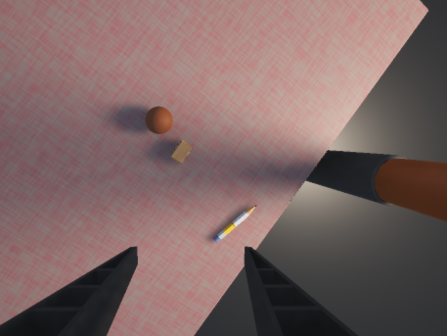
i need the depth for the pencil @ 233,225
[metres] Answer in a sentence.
The pencil @ 233,225 lies at roughly 0.47 metres from the camera.
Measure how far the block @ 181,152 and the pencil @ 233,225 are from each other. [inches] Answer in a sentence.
distance from the block @ 181,152 to the pencil @ 233,225 is roughly 6 inches
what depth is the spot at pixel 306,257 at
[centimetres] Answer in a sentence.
Relative to the camera, the spot at pixel 306,257 sits at a depth of 151 centimetres.
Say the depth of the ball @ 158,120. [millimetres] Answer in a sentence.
The ball @ 158,120 has a depth from the camera of 404 millimetres.
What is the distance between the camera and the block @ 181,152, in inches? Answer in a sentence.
From where the picture was taken, the block @ 181,152 is about 17 inches away.
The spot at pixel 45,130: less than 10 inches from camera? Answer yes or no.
no
